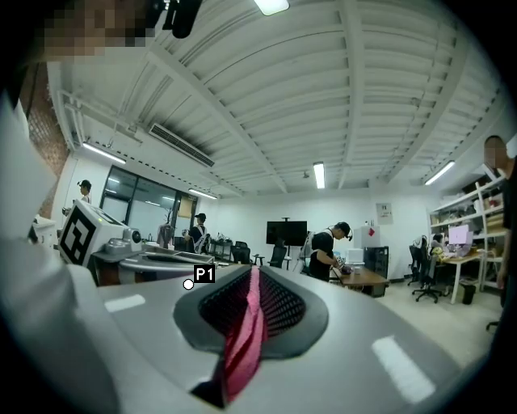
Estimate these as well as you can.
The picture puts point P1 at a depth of 5.6 centimetres.
